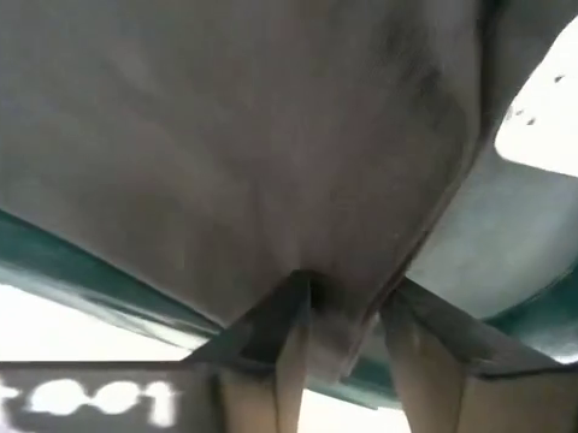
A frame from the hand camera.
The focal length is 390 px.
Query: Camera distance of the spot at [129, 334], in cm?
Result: The camera is 16 cm from the spot at [129, 334].
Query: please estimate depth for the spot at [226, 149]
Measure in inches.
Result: Roughly 5 in.
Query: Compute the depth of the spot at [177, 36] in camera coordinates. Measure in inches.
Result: 4 in.
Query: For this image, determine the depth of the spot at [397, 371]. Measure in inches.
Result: I'd estimate 3 in.
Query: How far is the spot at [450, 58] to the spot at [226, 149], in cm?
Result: Best guess: 7 cm.
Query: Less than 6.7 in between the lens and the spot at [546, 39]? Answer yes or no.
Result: Yes.
